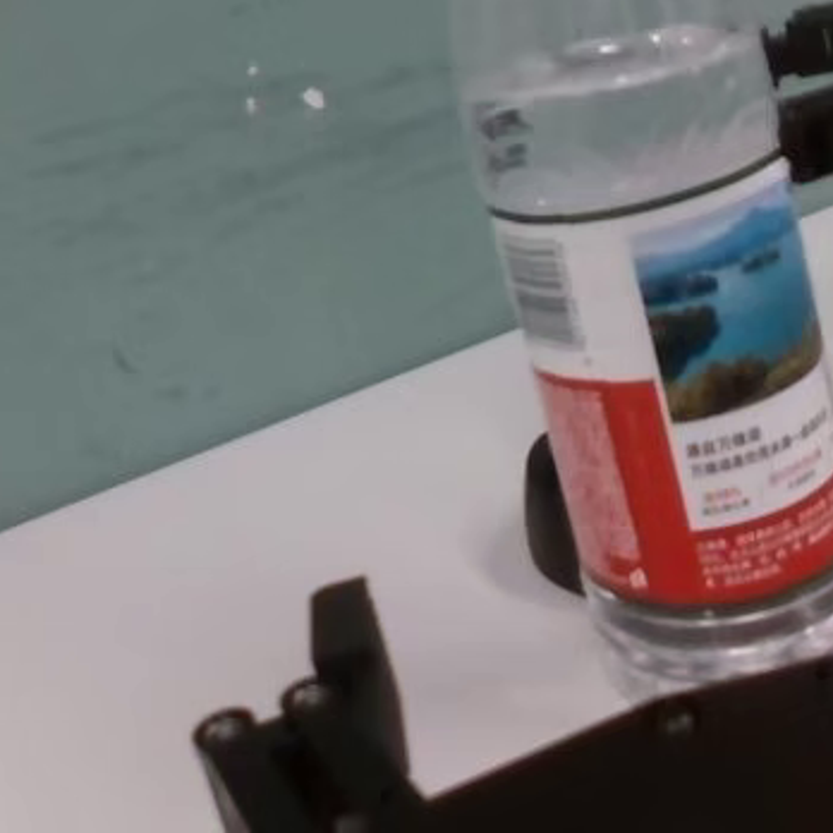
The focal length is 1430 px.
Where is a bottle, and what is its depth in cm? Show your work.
Position in the image: (616, 92)
Edges: (492, 212), (776, 146)
Apparent size = √((776 - 492)² + (212 - 146)²) = 292 px
Physical size ≈ 5.8 cm
Distance from the camera = focal length · physical size / apparent size = 1430 · 5.8 / 292 = 28.4 cm
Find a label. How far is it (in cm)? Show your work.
Position in the image: (669, 317)
Edges: (644, 212), (726, 601)
Apparent size = √((726 - 644)² + (601 - 212)²) = 398 px
Physical size ≈ 8.6 cm
Distance from the camera = focal length · physical size / apparent size = 1430 · 8.6 / 398 = 30.9 cm
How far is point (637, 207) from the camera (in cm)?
28.2
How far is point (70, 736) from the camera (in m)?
0.40
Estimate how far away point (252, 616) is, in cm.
43.6
